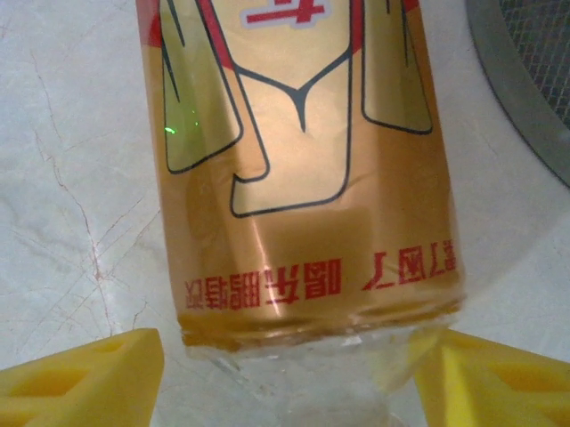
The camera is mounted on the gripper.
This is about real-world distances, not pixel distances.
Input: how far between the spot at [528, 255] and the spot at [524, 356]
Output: roughly 5.9 centimeters
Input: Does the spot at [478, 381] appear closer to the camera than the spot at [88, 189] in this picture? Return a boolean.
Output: true
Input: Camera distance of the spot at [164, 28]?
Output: roughly 6.5 centimeters
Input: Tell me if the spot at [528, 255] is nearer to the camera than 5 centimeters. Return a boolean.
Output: false
